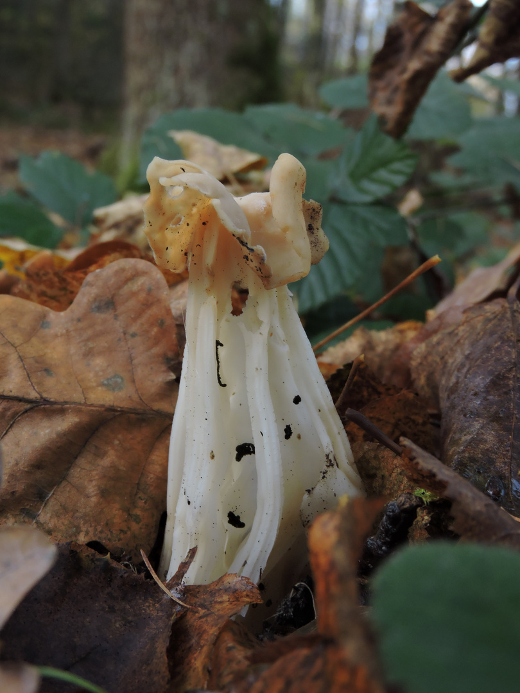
(1) how far away is the white mushroom at x=245, y=375 from the mushroom cap at x=244, y=217
Tell me briefly.
Solution: approx 3.3 cm
(2) I need the length of the white mushroom. Tell me briefly.
Solution: Estimated 8.2 cm.
(3) Please, the length of the mushroom cap? Answer in a sentence.
Solution: That's around 3.6 cm.
(4) Which one's nearer, the mushroom cap or the thin dry twig at x=381, y=301? Answer in a sentence.
Solution: I'd say the mushroom cap.
